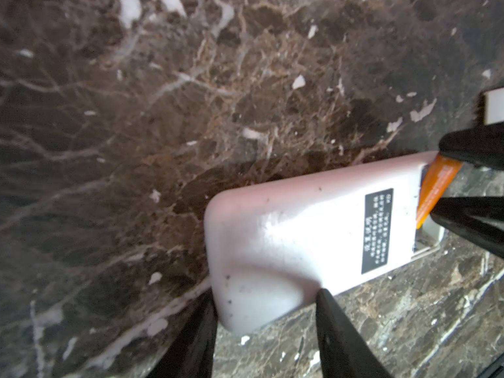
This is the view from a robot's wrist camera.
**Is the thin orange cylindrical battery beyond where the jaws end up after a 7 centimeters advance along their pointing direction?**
Nope.

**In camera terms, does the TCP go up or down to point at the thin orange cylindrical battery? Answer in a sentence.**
To aim directly at the thin orange cylindrical battery, the end effector must shift, in its own camera frame, up.

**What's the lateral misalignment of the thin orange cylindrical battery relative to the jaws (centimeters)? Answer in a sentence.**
Measured left/right from the fingertips, the thin orange cylindrical battery sits 8.5 centimeters to the right.

